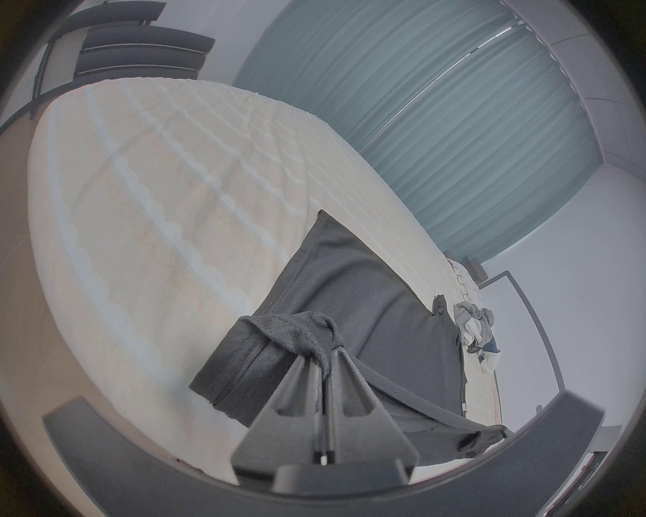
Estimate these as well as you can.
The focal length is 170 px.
The surface at <271, 230> appears at a camera distance of 203 mm.
Given the surface at <336, 178> and the surface at <441, 216>, the farther one from the lens is the surface at <441, 216>.
As far as I can tell, the surface at <173, 218> is 127 mm from the camera.
Between the surface at <292, 167> and the surface at <441, 216>, the distance is 1647 mm.
